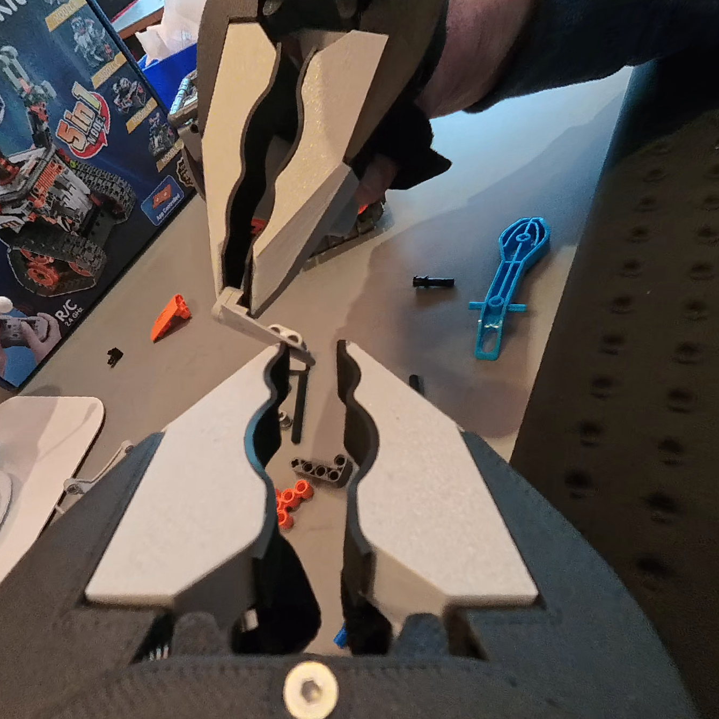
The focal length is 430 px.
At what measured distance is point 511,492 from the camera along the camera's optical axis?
8.1cm

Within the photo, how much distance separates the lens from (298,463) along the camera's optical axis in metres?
0.22

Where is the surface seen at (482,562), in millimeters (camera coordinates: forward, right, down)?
(68, 19, 32)

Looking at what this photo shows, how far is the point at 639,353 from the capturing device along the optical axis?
7.30 inches

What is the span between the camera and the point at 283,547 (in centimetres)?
20.0

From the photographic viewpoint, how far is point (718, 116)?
251 millimetres

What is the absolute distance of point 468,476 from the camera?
0.277ft

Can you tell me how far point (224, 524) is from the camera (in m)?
0.07

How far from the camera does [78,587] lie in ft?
0.19

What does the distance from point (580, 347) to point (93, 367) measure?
368 millimetres

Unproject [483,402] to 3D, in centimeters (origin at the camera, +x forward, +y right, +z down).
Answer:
(21.7, 5.9, 2.2)

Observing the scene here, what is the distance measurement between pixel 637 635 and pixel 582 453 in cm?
11.7

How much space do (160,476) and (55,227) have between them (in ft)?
1.38

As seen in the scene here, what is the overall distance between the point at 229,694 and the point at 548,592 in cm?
4.6

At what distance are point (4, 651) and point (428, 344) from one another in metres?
0.22

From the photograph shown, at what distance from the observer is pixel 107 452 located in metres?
0.29

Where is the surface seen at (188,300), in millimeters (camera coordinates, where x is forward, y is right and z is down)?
(369, -151, -49)
